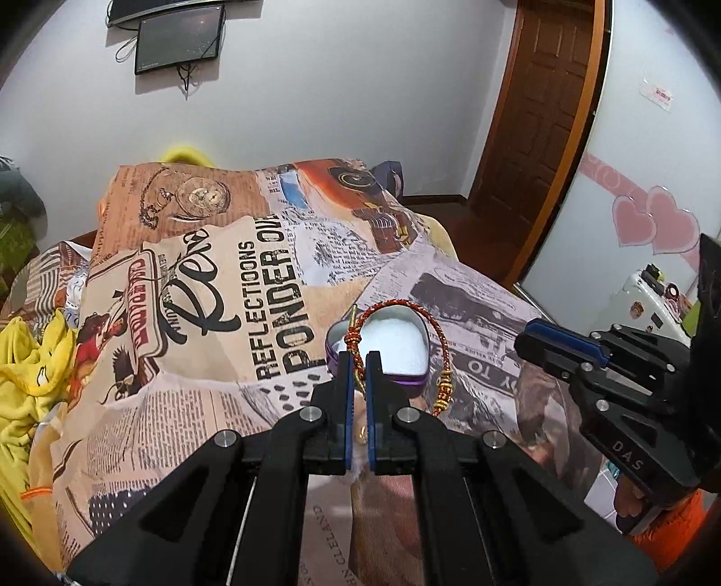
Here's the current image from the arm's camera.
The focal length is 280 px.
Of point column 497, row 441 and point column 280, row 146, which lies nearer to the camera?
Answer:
Point column 497, row 441.
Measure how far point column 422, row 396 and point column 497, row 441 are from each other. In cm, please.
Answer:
Somewhere around 18.6cm.
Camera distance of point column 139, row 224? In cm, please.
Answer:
41.4cm, roughly.
